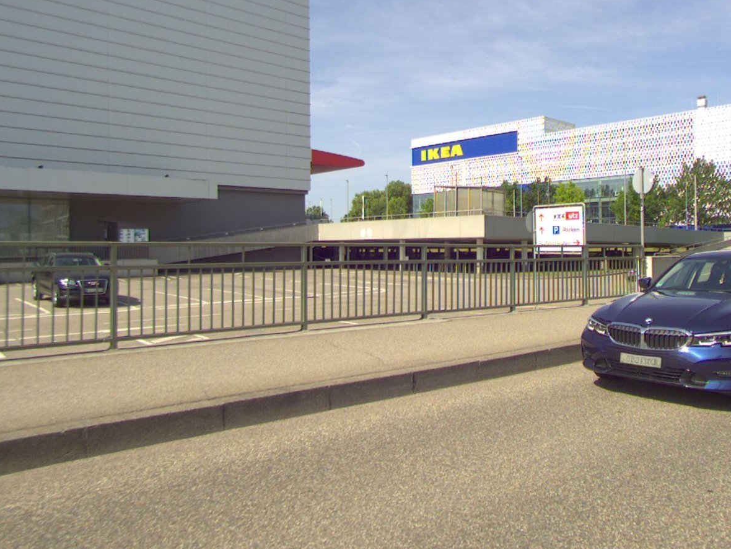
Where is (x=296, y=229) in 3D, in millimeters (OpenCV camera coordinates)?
(-5250, -3318, 47292)

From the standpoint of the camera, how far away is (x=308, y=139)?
4958cm

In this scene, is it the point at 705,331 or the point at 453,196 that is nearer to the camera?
the point at 705,331

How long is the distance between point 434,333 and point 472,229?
28.7 metres

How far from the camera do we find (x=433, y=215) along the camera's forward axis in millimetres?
39363

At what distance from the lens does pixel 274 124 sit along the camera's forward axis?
47579 mm

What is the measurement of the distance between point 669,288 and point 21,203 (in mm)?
38967

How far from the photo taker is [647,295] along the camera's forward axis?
6672 millimetres

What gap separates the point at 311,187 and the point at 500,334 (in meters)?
42.6

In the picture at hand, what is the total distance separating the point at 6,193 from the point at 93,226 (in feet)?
16.8

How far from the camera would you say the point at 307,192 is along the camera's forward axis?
50010 mm

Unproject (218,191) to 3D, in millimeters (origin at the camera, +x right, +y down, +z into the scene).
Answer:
(-10757, -5860, 45605)

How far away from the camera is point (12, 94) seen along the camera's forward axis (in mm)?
36472

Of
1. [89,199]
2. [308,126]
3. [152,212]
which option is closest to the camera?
[89,199]

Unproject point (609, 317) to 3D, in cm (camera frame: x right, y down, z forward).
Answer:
(259, 44, 644)

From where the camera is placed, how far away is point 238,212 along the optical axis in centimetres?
4662

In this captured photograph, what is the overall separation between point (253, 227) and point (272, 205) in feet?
7.82

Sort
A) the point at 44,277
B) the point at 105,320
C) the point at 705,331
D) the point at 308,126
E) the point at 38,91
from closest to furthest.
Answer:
the point at 705,331 → the point at 44,277 → the point at 105,320 → the point at 38,91 → the point at 308,126

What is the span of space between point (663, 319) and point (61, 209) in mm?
39676

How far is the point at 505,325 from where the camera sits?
9.21 metres

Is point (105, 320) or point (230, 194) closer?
point (105, 320)

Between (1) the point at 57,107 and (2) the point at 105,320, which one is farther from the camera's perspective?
(1) the point at 57,107

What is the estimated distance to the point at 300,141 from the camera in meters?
49.1
